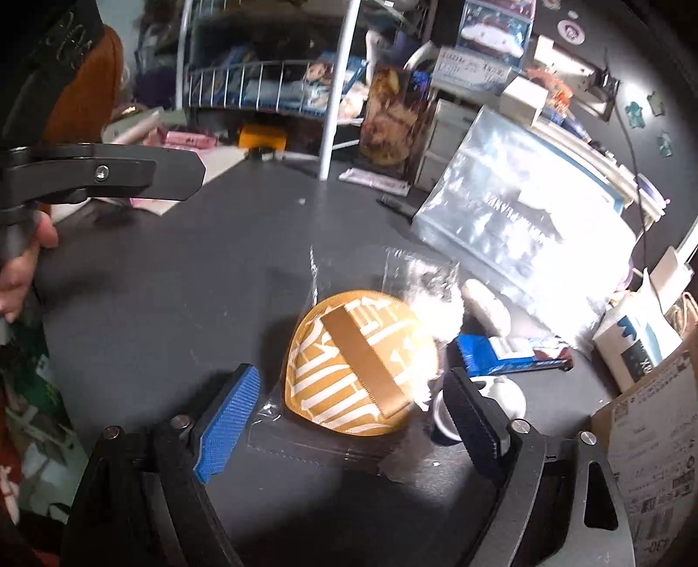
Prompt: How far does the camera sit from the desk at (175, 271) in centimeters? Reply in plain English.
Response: It's roughly 16.3 centimetres from the lens.

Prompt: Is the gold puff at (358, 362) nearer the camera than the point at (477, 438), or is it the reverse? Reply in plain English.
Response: Should be the point at (477, 438).

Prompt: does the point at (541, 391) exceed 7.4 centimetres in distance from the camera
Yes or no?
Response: yes

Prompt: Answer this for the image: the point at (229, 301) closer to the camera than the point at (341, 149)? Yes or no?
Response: yes

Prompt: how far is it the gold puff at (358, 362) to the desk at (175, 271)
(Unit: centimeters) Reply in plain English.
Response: Straight line: 14.5 centimetres.

